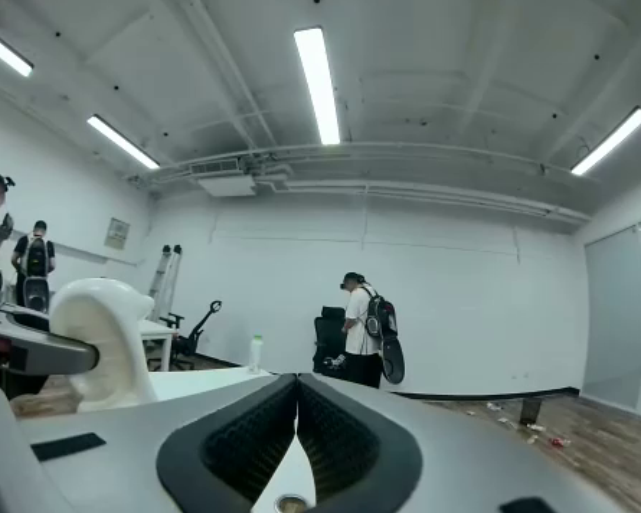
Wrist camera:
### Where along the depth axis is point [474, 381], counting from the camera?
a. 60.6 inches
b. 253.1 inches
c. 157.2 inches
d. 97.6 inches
d

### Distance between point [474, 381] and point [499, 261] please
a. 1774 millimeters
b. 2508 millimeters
a

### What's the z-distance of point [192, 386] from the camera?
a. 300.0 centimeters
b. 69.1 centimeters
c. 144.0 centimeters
b

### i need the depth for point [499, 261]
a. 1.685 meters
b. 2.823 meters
b

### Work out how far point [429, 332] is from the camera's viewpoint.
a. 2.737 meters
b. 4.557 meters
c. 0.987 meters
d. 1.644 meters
a

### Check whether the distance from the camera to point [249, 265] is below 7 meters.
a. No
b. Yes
b

